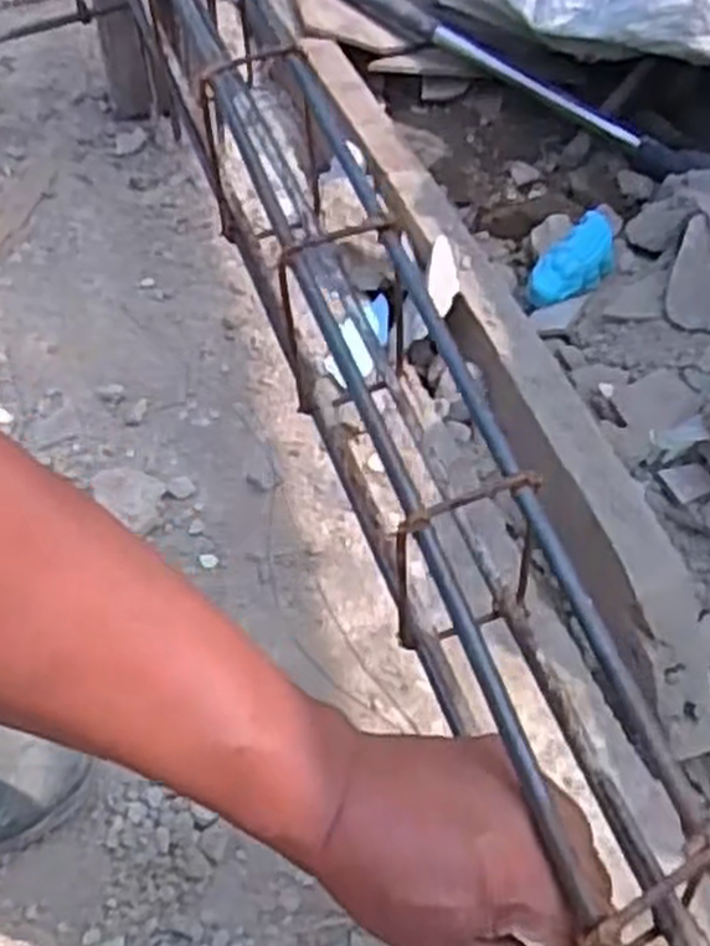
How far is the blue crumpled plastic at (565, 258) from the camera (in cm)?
103.3
